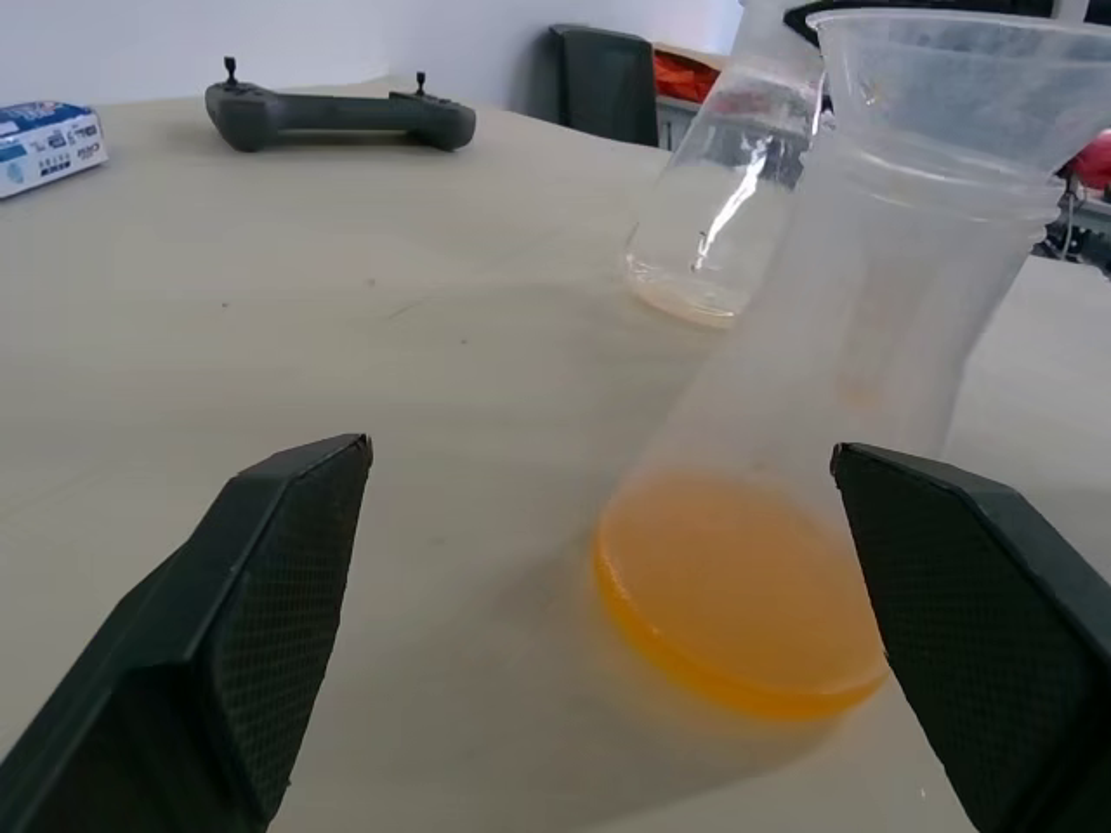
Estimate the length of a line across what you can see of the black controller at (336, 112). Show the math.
Actual size ≈ 22.1 cm
Opposite edges: (204, 102), (474, 124)
Apparent size = √((474 - 204)² + (124 - 102)²) = 271 px
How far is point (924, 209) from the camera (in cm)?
11.8
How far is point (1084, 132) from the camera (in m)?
0.106
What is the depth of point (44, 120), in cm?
40.5
